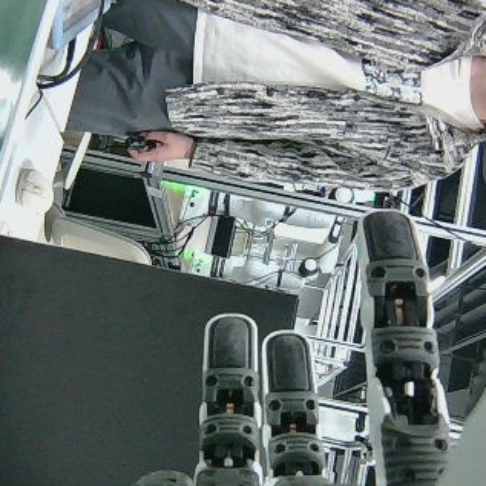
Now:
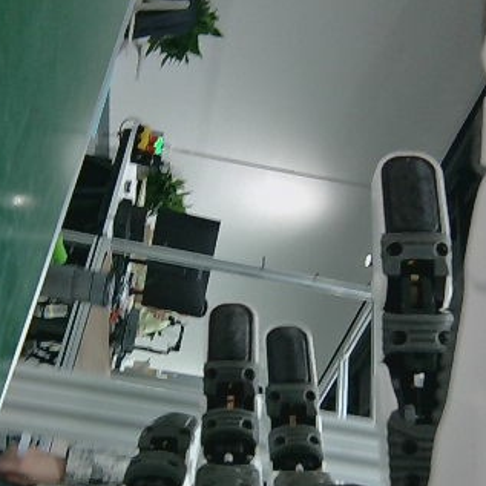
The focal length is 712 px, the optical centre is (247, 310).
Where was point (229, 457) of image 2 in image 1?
moved
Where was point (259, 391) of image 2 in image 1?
moved
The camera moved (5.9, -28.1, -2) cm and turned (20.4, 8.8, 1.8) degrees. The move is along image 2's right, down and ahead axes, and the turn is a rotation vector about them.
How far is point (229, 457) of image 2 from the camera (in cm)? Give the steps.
Same point in image 1: it moved, so can't triangulate
Depth by eye: about 21.9 cm
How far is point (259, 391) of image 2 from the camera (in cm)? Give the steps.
Same point in image 1: it moved, so can't triangulate
Depth by eye: about 23.2 cm
